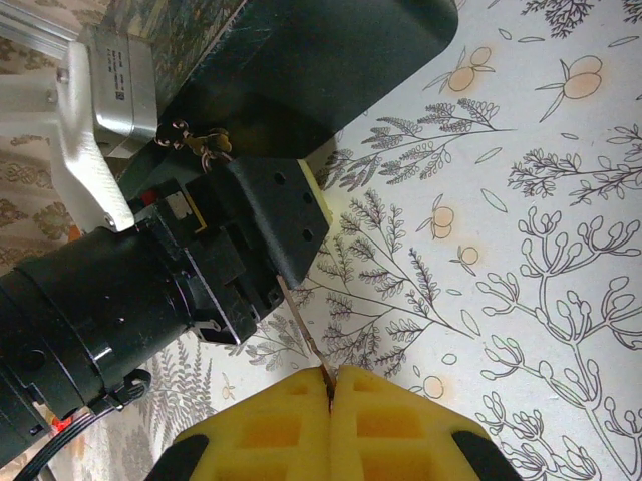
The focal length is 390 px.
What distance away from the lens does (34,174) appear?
68.1 centimetres

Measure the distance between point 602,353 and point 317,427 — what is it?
0.335 feet

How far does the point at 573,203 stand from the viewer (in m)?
0.13

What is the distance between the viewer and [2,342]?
115 mm

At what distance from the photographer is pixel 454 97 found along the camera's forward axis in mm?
169

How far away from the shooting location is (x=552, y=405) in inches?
4.99

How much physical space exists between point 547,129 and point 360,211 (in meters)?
0.09

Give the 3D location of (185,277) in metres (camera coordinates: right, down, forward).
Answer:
(-0.052, 0.014, 0.145)

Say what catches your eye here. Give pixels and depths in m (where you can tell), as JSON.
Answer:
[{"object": "dark blue box", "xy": [301, 60], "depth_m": 0.165}, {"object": "key", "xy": [306, 336]}, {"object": "tabletop", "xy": [522, 252], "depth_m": 0.140}]

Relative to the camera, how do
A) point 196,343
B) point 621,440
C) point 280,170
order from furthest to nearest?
point 196,343
point 280,170
point 621,440

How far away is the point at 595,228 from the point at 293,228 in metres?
0.11

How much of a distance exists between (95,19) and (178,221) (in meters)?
0.73

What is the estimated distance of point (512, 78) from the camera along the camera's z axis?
0.15 metres

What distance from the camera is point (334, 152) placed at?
0.719 ft

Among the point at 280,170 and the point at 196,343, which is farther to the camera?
the point at 196,343

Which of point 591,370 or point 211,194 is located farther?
point 211,194

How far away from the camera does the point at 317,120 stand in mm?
206

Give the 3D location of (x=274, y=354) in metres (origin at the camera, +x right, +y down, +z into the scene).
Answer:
(-0.030, 0.068, 0.233)
